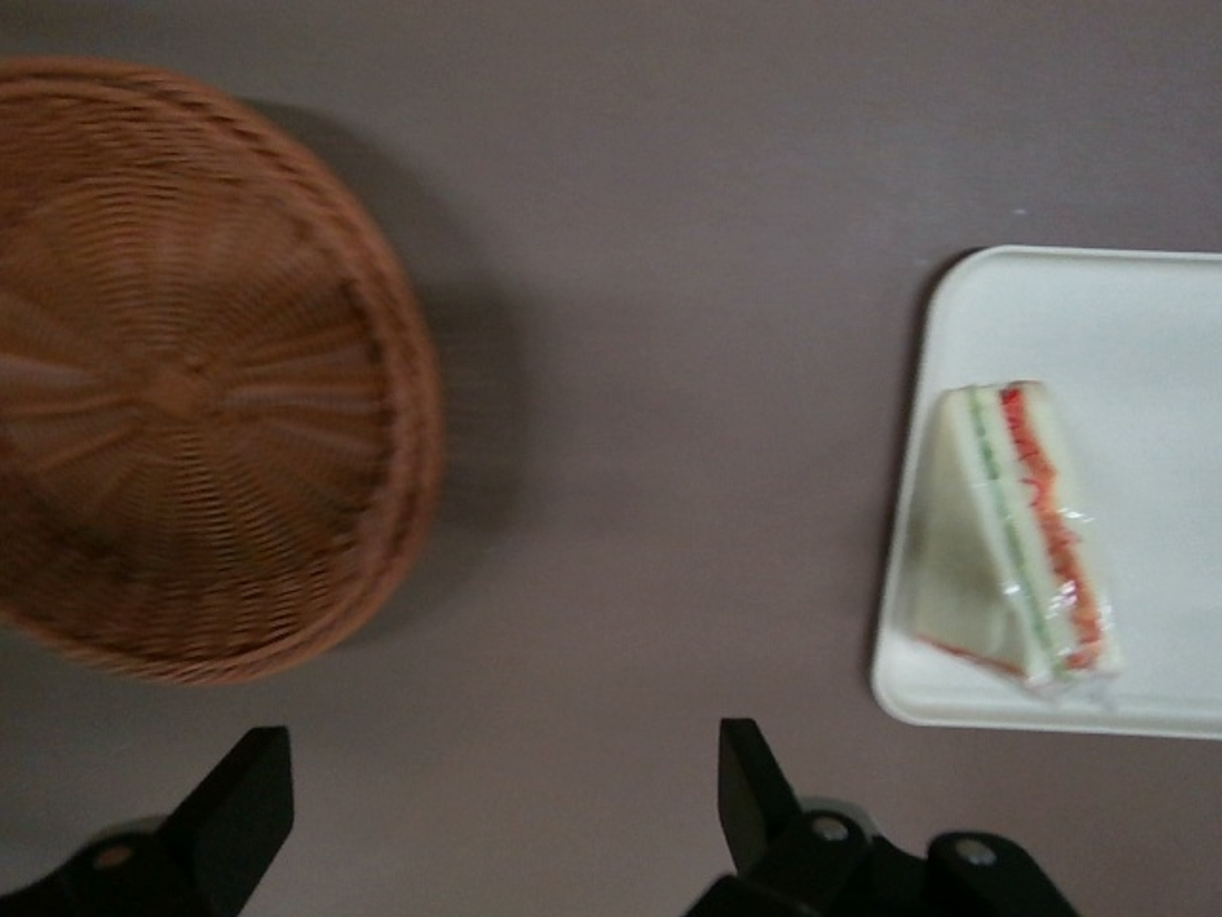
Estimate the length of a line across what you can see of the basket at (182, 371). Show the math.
True size ≈ 27.9 cm
Edge pixels: (222, 94), (222, 681)
Size in the image = 681 - 94 = 587 px
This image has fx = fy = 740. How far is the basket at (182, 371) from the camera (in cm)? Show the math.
Distance = focal length · true size / size in the image = 740 · 27.9 / 587 = 35.2 cm
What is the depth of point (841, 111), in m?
0.348
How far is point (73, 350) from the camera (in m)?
0.378
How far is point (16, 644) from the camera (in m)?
0.446
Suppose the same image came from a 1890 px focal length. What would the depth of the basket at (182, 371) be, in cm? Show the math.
Distance = focal length · true size / size in the image = 1890 · 27.9 / 587 = 89.8 cm
